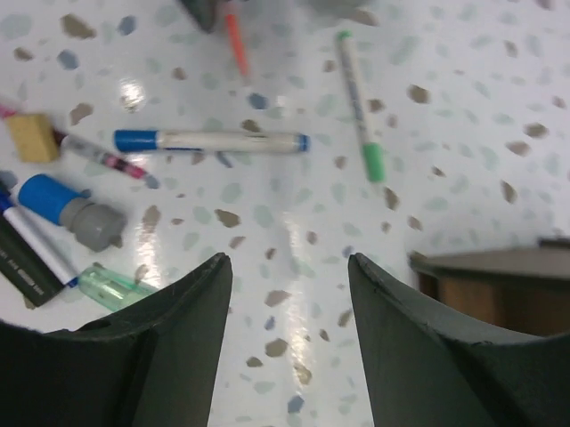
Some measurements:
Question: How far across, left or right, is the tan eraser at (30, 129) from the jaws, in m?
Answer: Left by 0.178 m.

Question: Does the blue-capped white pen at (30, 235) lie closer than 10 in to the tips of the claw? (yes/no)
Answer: Yes.

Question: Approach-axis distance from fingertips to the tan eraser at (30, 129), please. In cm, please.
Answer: 11.7 cm.

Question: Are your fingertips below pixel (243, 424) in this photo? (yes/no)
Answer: No.

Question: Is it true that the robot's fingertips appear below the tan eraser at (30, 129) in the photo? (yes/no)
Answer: Yes.

